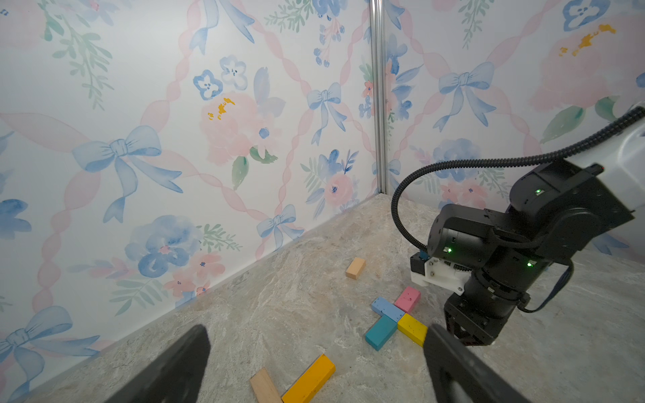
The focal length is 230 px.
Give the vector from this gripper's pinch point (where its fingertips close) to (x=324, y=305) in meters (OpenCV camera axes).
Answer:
(0.014, 0.158, 0.405)

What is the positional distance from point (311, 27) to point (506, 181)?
2.302 feet

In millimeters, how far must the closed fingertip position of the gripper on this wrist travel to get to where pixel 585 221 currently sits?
275

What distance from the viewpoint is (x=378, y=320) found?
447 mm

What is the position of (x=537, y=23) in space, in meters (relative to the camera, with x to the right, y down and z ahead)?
(0.483, -0.376, 0.496)

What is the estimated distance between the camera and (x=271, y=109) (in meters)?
0.65

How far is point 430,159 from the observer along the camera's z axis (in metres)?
0.81

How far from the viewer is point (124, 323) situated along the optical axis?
0.53 meters

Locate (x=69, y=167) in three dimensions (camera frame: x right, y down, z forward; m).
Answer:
(-0.471, -0.067, 0.426)

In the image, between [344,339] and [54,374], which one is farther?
[54,374]

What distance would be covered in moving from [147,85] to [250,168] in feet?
0.90

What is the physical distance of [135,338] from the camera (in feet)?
1.66

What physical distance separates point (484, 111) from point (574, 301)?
0.46m

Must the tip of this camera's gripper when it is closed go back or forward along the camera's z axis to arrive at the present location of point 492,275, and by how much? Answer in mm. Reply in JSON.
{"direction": "forward", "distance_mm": 189}

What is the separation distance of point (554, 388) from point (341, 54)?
34.07 inches

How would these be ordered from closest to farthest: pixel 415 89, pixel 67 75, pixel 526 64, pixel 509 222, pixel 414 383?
pixel 509 222 → pixel 414 383 → pixel 67 75 → pixel 526 64 → pixel 415 89

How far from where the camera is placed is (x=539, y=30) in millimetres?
497

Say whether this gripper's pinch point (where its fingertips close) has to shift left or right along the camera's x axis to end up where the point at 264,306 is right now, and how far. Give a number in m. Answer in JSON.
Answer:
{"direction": "left", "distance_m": 0.125}

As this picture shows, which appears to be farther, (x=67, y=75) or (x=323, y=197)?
(x=323, y=197)

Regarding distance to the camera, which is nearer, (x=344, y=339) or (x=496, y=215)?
(x=496, y=215)

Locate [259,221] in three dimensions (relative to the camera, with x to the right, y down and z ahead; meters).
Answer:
(-0.180, 0.046, 0.688)

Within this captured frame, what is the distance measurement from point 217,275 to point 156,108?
41.6cm

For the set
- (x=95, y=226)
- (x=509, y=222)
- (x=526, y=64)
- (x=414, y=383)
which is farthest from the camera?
(x=526, y=64)

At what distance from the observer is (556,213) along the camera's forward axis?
0.732ft

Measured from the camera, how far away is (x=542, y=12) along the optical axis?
1.593 ft

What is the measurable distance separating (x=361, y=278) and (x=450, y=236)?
30.9 centimetres

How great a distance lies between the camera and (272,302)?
1.741 feet
